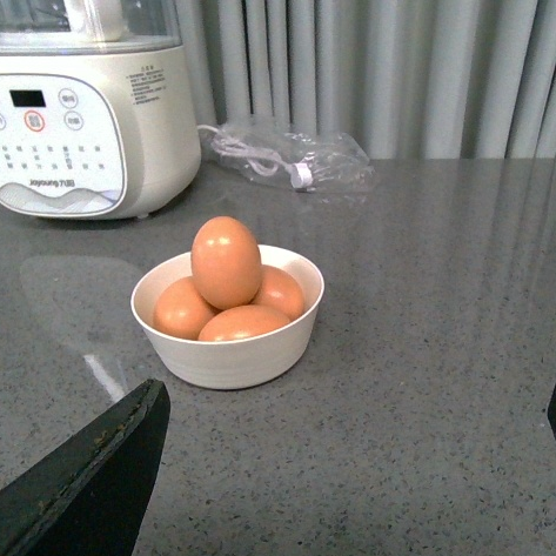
Using the usual image convention with the origin at the top-left corner, which has a greater row index: the egg @ <226, 261> or the white kitchen appliance @ <74, 105>?
Answer:
the egg
With +z pointing forward from the camera, does the egg @ <226, 261> have the greater z coordinate compared with the white kitchen appliance @ <74, 105>?
Answer:
no
A list sorted from nearest to farthest from the camera puts the egg @ <226, 261> before the white kitchen appliance @ <74, 105>. Is that order wrong or correct?
Answer:
correct
Suppose the white kitchen appliance @ <74, 105> was the goal and the gripper had been traveling to the right as the camera sees it. Has it overshot or stopped short?
Answer:
overshot
Which side of the image centre has room free of the white kitchen appliance @ <74, 105>, right or left?
Answer:
right
